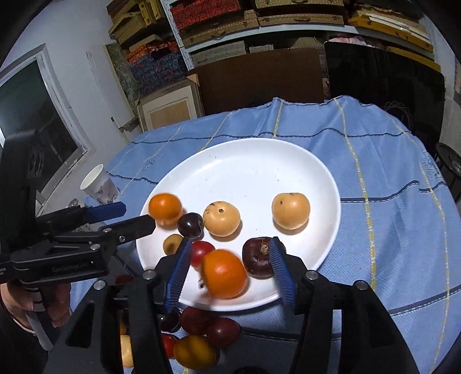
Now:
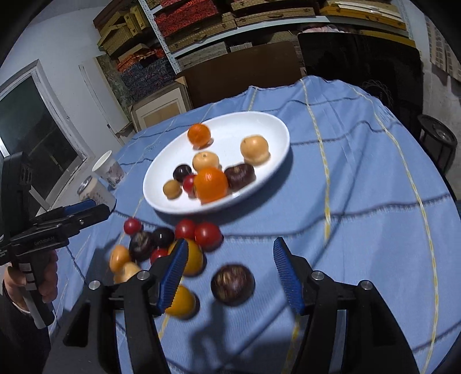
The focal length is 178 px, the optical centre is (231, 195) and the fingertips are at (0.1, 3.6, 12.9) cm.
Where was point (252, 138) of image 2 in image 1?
[292, 198]
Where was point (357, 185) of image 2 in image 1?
[403, 277]
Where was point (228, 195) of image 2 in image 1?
[248, 291]
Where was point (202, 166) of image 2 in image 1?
[218, 226]
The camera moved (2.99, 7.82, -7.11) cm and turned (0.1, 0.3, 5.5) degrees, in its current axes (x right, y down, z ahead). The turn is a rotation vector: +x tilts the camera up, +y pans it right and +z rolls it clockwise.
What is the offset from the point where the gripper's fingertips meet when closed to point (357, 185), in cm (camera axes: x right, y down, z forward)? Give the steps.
Same point in image 1: (403, 277)
Lens distortion: too large to triangulate
Depth by eye ≈ 17.1 cm
Right of the camera ≈ 14.9 cm
Down from the camera ≈ -1.3 cm
Offset = (right, down, depth) − fingertips = (14.9, -1.3, 17.1) − (0.1, 3.6, 12.9) = (14.8, -4.9, 4.2) cm
Between the fingers? no
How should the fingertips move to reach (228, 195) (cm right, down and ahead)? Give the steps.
Same point in image 1: (248, 291)
Lens distortion: large, but it mostly cancels out here
Corrected for the turn = (248, 291) rotated by (-0.1, -0.3, -5.5) degrees = (256, 289)
Disparity in y = 289 − 195 = 94 px
Pixels from centre = 289 − 195 = 94 px
Depth = (focal length × move down − pixels from centre × move ahead) / disparity = (178 × 7.82 − 94 × (-7.11)) / 94 = (1391.96 − (-668.34)) / 94 = 2060.3 / 94 = 21.9 cm
Right of the camera = (x − centre x) × depth / focal length = (228 − 231) × 21.9 / 178 = -0.4 cm
Down from the camera = (y − centre y) × depth / focal length = (195 − 195) × 21.9 / 178 = 0.0 cm
Offset = (right, down, depth) − fingertips = (-0.4, 0.0, 21.9) − (0.1, 3.6, 12.9) = (-0.5, -3.6, 9.0) cm
Between the fingers? no
